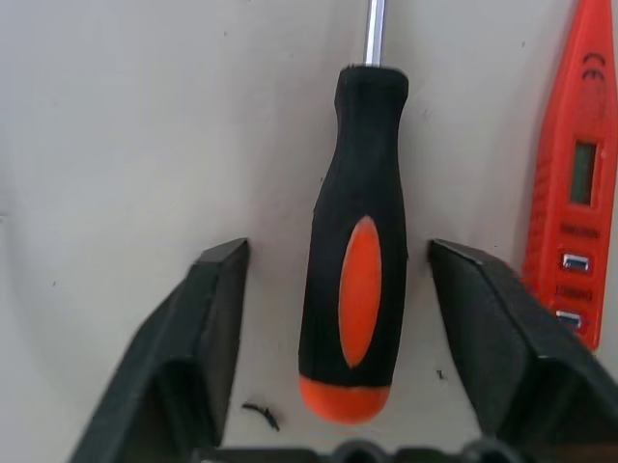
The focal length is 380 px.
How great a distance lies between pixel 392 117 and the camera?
0.09 m

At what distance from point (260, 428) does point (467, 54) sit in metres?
0.11

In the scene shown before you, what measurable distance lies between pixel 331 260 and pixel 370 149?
2.7 cm

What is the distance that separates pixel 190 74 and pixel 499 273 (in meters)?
0.09

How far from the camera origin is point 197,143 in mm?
101

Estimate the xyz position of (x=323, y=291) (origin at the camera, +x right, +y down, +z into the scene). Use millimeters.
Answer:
(4, 13, 84)

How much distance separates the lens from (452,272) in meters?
0.09

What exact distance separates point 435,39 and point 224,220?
0.07 m

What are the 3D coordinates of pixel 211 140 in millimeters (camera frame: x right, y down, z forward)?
(-26, -25, 101)

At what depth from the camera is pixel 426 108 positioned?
0.10 meters

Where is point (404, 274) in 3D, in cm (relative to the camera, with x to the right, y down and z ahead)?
(2.1, 0.9, 8.4)

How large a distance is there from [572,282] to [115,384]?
10.0cm

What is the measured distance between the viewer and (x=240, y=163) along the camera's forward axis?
101 millimetres

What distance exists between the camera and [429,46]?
10.1 centimetres

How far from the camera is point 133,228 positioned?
3.96 inches

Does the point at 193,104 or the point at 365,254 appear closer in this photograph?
the point at 365,254

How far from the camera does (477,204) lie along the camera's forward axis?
9.8cm

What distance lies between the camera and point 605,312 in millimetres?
95
